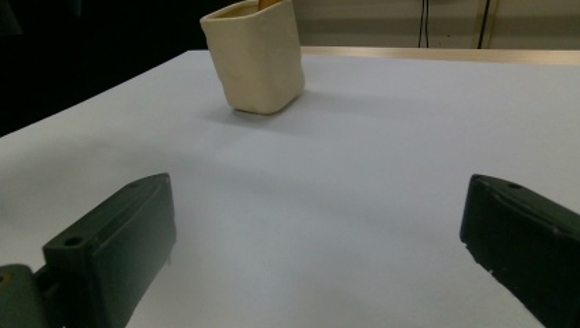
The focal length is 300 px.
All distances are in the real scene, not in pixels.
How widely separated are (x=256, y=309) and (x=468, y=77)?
1.066 ft

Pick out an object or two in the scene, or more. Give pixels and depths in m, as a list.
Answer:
- cup [257,59]: 0.299 m

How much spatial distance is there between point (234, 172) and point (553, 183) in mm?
235

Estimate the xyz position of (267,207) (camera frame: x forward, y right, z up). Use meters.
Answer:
(0.227, -0.017, -0.033)

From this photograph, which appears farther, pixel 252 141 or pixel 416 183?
pixel 252 141

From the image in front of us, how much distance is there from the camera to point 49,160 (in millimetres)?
359

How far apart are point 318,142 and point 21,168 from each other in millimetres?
359

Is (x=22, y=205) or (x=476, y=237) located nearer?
(x=476, y=237)

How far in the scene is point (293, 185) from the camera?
24.1cm

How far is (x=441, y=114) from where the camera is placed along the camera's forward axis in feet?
0.923

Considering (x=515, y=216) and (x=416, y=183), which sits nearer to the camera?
(x=515, y=216)

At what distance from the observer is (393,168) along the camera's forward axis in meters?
0.234

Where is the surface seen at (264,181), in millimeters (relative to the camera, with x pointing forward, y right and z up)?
(252, -21, -15)

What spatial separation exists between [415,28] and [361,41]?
0.261 metres

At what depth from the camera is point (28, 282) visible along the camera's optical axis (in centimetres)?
5.1

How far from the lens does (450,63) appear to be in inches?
14.36

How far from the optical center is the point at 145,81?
0.542m

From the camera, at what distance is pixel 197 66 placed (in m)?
0.553
